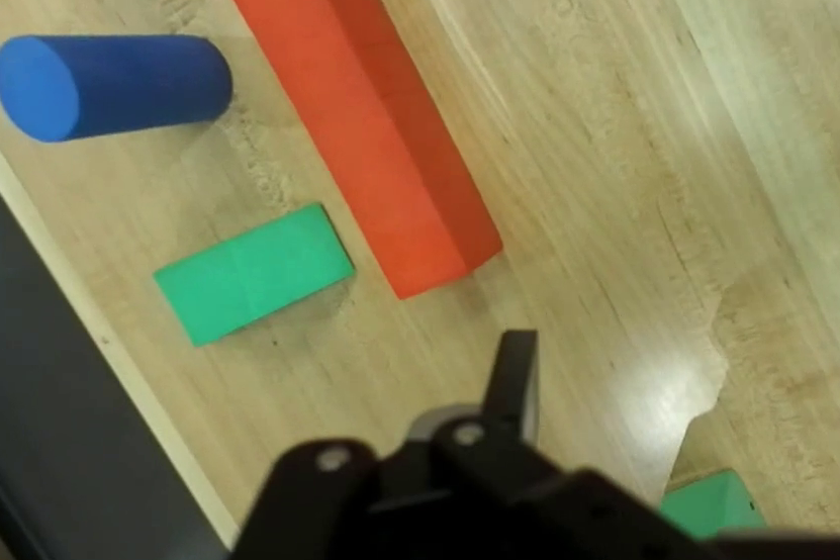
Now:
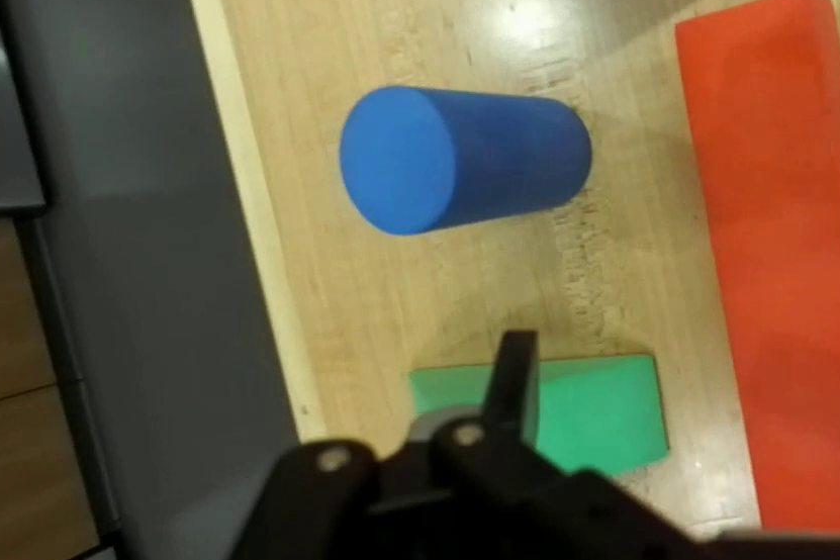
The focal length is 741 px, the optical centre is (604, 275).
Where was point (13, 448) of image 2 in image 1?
out of view
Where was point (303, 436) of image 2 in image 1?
[110, 361]
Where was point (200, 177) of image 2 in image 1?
hidden
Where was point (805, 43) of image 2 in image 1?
out of view
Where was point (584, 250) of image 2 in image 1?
[250, 141]
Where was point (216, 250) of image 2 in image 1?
hidden
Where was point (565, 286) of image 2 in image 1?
[248, 172]
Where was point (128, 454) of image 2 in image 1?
[61, 537]
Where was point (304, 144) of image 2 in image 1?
hidden
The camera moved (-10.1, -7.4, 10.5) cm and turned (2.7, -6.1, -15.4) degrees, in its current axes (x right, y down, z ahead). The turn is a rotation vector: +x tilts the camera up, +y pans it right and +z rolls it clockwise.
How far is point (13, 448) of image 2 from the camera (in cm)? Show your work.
Same point in image 1: out of view, so can't triangulate
Depth ≈ 195.5 cm
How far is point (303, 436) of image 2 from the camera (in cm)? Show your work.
Same point in image 1: (110, 361)
Lens distortion: small
With the camera's turn undone = (110, 361) rotated by (-2.7, 6.1, 15.4) degrees = (206, 273)
Parallax in y = 273 - 436 = -163 px
Pixels from centre = 273 - 275 = -2 px
Depth = (focal length × move down - pixels from centre × move ahead) / parallax = (741 × (-7.4) - (-2) × 10.5) / (-163) = (-5483.4 - (-21)) / (-163) = -5462.4 / (-163) = 33.5 cm
